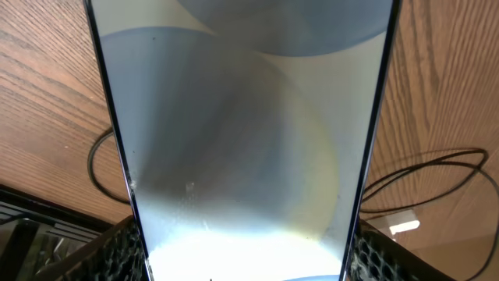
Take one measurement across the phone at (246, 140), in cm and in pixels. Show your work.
Physical size ~ 7.5 cm
Opposite edges: (116, 140), (373, 140)
Size in the image = 373 - 116 = 257 px
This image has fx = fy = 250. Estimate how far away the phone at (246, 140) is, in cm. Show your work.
Depth = focal length * physical size / size in the image = 250 * 7.5 / 257 = 7.3 cm
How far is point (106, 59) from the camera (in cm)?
6.6
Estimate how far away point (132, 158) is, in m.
0.08
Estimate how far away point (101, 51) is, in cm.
6.5
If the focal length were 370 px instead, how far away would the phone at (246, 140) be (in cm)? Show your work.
Depth = focal length * physical size / size in the image = 370 * 7.5 / 257 = 10.8 cm
